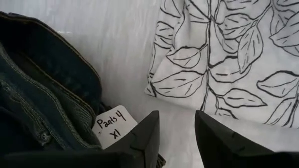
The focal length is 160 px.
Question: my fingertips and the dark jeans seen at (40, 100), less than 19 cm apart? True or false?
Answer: true

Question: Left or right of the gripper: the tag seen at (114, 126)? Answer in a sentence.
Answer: To bring the tool in line with the tag seen at (114, 126), nudge it left.

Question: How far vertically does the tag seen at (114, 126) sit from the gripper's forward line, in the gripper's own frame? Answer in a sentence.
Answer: In the tool frame, the tag seen at (114, 126)'s up/down displacement from the approach line is 2.7 cm down.

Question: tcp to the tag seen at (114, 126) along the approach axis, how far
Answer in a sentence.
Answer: The fingertips would draw level with the tag seen at (114, 126) after a forward move of 3.3 cm.

